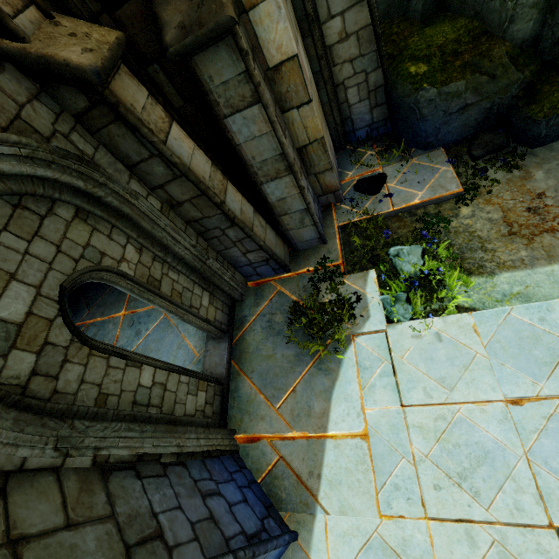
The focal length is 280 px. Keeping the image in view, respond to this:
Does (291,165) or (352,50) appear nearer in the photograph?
(291,165)

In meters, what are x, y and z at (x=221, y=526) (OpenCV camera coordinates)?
(-0.59, 2.49, 2.82)

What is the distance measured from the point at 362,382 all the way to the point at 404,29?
22.3ft

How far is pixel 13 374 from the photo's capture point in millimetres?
2244

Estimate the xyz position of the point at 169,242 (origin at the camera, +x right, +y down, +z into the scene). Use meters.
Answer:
(-1.55, -0.53, 3.96)

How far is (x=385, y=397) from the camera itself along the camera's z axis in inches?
153

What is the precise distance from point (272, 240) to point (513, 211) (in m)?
3.98

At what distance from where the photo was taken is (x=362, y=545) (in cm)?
325

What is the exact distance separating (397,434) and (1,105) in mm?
5308

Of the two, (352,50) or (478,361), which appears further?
(352,50)

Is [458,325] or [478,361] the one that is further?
[458,325]

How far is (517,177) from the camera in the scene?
4.76 m

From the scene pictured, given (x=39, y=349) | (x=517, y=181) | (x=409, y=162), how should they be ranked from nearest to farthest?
1. (x=39, y=349)
2. (x=517, y=181)
3. (x=409, y=162)

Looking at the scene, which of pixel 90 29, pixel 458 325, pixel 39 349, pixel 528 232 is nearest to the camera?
pixel 39 349

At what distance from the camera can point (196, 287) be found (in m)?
4.67

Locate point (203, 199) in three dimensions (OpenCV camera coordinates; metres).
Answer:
(-1.05, -1.10, 3.86)

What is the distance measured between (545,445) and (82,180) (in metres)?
5.75

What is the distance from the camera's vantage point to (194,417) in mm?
3928

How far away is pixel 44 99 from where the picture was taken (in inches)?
104

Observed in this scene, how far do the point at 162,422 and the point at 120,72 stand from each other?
12.9ft

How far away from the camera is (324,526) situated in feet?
11.4

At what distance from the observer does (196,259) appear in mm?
4492

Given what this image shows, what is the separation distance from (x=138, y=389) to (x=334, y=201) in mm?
4791
